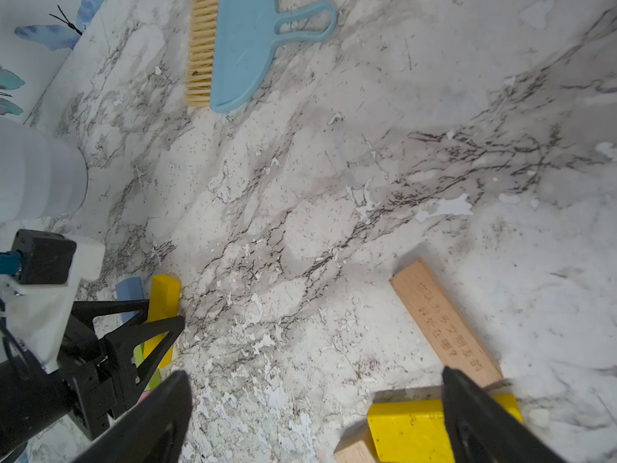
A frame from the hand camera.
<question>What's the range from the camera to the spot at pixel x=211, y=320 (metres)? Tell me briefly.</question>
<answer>Depth: 0.278 metres.</answer>
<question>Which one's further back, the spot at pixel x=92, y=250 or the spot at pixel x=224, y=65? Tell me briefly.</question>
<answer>The spot at pixel x=224, y=65.</answer>
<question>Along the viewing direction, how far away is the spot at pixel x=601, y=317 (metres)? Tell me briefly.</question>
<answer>0.143 metres or so.</answer>
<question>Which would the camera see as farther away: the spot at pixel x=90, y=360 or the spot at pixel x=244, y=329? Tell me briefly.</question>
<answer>The spot at pixel x=244, y=329 is the farther one.</answer>
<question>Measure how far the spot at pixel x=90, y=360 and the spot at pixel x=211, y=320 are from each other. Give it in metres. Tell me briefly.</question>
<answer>About 0.099 metres apart.</answer>
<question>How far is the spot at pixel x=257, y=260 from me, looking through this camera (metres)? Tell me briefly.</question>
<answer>Depth: 0.249 metres.</answer>
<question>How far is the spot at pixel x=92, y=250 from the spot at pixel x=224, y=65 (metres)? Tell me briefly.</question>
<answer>About 0.183 metres apart.</answer>
